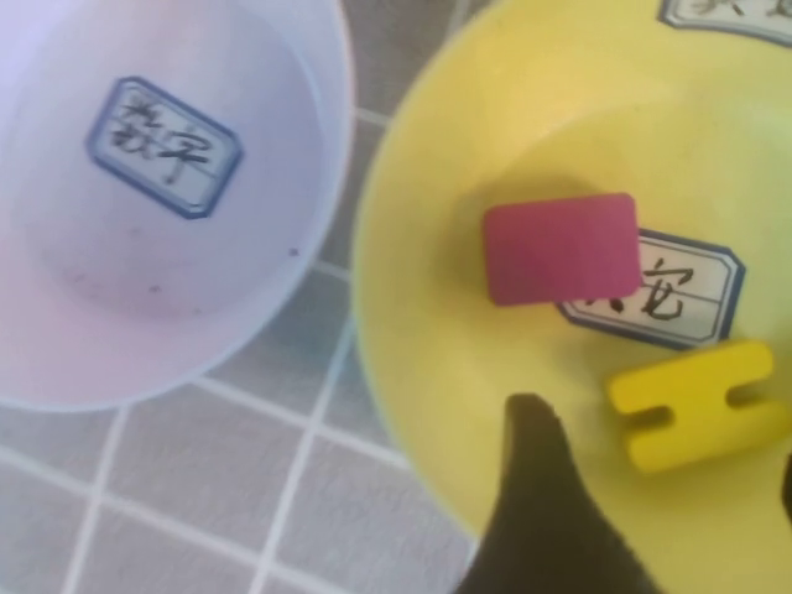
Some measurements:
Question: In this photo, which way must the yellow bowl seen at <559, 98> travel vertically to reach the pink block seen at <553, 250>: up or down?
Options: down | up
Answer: down

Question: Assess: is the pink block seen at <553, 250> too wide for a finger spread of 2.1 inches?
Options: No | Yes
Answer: No

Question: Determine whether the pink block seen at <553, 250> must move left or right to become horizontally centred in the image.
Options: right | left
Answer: left

